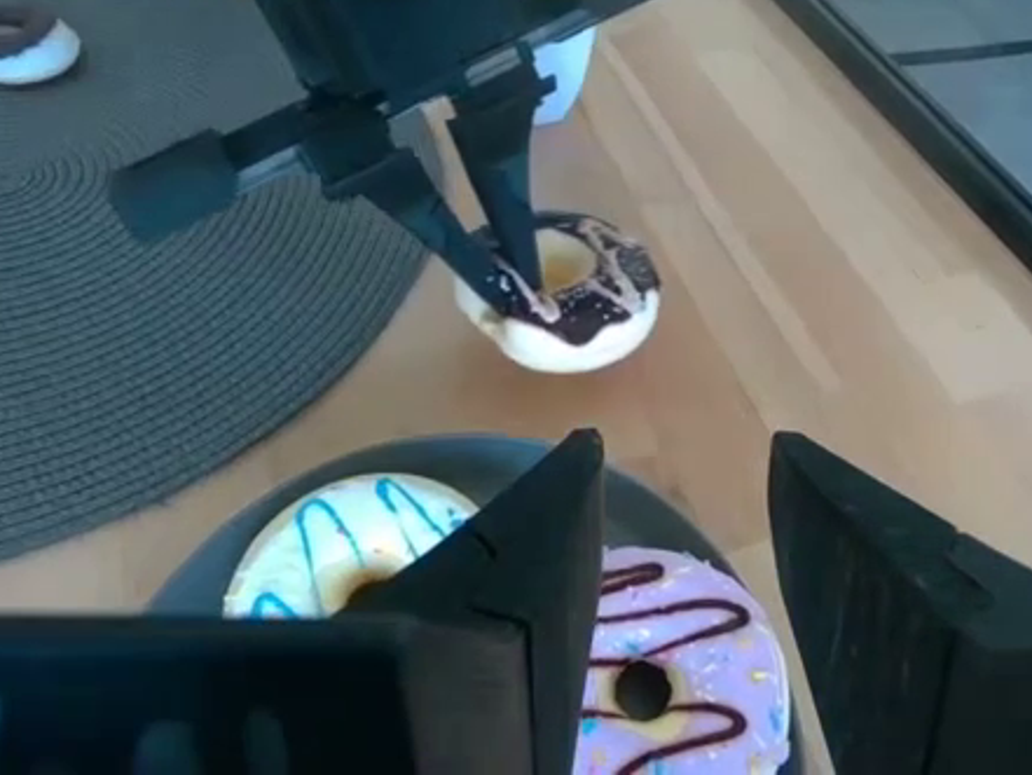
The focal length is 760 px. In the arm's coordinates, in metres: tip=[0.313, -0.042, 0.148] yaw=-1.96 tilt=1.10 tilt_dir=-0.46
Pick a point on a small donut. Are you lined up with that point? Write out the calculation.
Small donut: at (15, 40)
Spot straight below the gripper: (599, 729)
Offset right in the picture ≈ -0.294 m
Offset up in the picture ≈ 0.301 m
Picture right, in the arm's axes = (cos(yaw), sin(yaw)) = (cos(-1.96), sin(-1.96)) = (-0.379, -0.925)
Picture up, in the arm's axes = (-sin(yaw), cos(yaw)) = (0.925, -0.379)
Move = offset right × picture right + offset up × picture up = -0.294 × (-0.379, -0.925) + 0.301 × (0.925, -0.379) = (0.390, 0.158) m
Goal = tip + move = (0.313, -0.042) + (0.390, 0.158) = (0.703, 0.116) m
Distance to move = √(0.390² + 0.158²) = 0.421 m
Lined up (within 0.02 m)? 0.421 ≥ 0.02, so no
